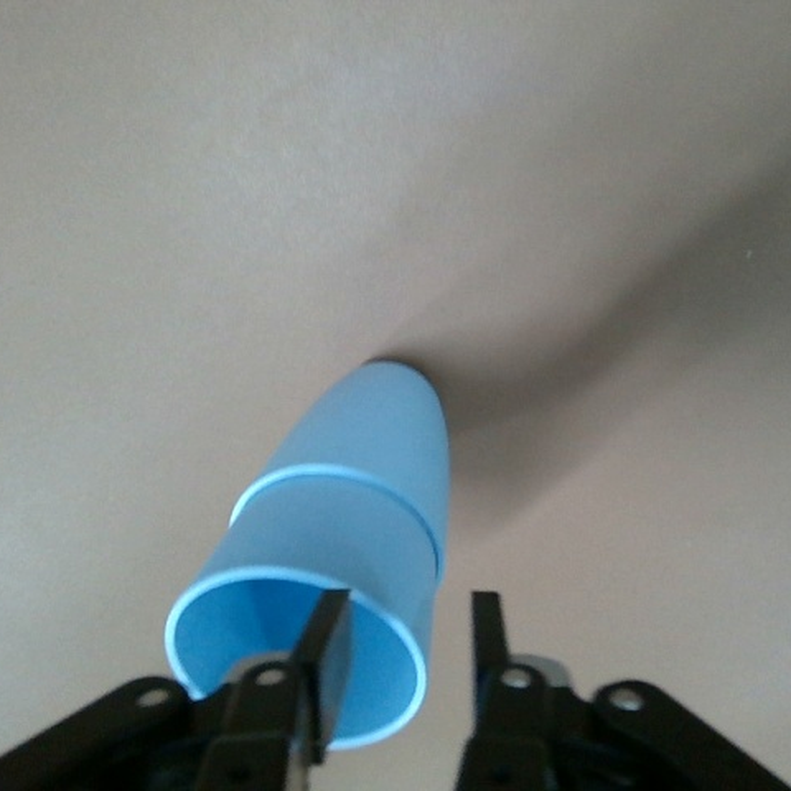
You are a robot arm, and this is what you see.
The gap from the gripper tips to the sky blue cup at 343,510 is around 4.1 centimetres.
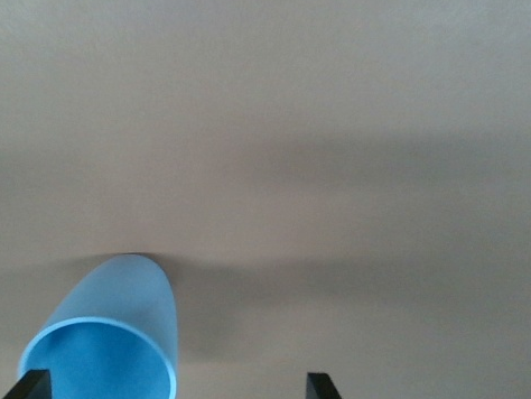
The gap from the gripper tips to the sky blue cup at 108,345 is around 13.8 centimetres.
